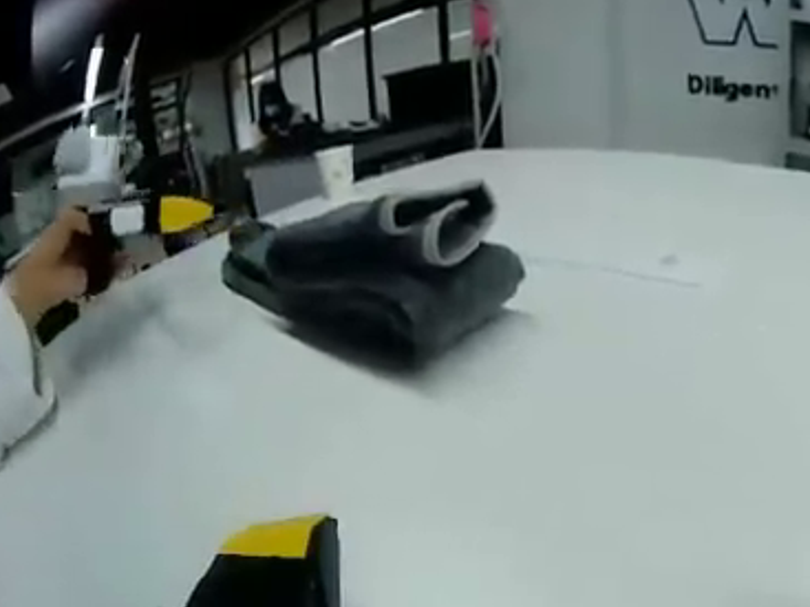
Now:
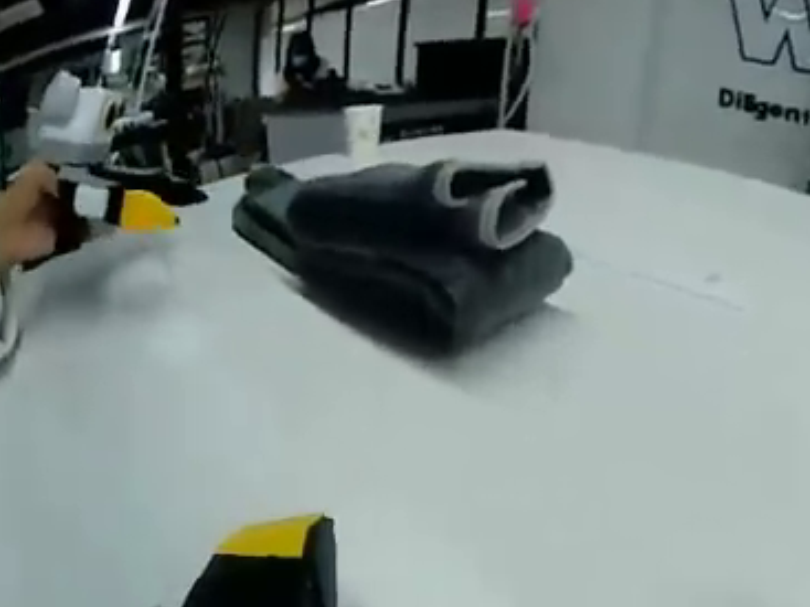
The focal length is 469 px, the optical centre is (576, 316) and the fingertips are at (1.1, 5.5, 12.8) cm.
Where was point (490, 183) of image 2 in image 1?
[430, 208]
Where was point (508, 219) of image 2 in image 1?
[452, 238]
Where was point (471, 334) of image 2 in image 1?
[432, 347]
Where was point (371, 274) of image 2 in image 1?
[342, 305]
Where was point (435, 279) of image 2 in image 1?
[394, 301]
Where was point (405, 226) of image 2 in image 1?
[361, 257]
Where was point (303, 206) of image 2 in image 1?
[277, 253]
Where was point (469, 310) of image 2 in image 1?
[427, 325]
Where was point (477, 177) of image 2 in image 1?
[418, 205]
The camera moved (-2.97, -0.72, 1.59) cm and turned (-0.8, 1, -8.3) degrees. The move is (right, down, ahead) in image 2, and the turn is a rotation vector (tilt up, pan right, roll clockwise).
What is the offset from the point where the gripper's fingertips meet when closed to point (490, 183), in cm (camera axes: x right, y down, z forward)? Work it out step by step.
Match in image 1: (430, 208)
Lens distortion: small
With the camera's turn undone = (430, 208) rotated by (0.8, -1, 8.3) degrees = (438, 180)
Shift in x = 438 − 490 = -52 px
Pixels from centre = 438 − 576 = -138 px
Depth = (focal length × move right − pixels from centre × move ahead) / shift = (469 × (-2.97) − (-138) × 1.59) / (-52) = (-1392.93 − (-219.42)) / (-52) = -1173.51 / (-52) = 22.6 cm
Right of the camera ≈ -4.3 cm
Down from the camera ≈ -6.6 cm
From the fingertips = (right, down, depth) − fingertips = (-4.3, -6.6, 22.6) − (1.1, 5.5, 12.8) = (-5.4, -12.1, 9.8) cm
Is that point where the fingertips would close? no
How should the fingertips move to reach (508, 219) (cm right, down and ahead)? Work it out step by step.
Match in image 1: (452, 238)
Lens distortion: small
With the camera's turn undone = (452, 238) rotated by (0.8, -1, 8.3) degrees = (456, 213)
Shift in x = 456 − 508 = -52 px
Pixels from centre = 456 − 576 = -120 px
Depth = (focal length × move right − pixels from centre × move ahead) / shift = (469 × (-2.97) − (-120) × 1.59) / (-52) = (-1392.93 − (-190.8)) / (-52) = -1202.13 / (-52) = 23.1 cm
Right of the camera = (x − centre x) × depth / focal length = (508 − 576) × 23.1 / 469 = -3.3 cm
Down from the camera = (y − centre y) × depth / focal length = (219 − 316) × 23.1 / 469 = -4.8 cm
From the fingertips = (right, down, depth) − fingertips = (-3.3, -4.8, 23.1) − (1.1, 5.5, 12.8) = (-4.4, -10.3, 10.3) cm
Is that point where the fingertips would close? no
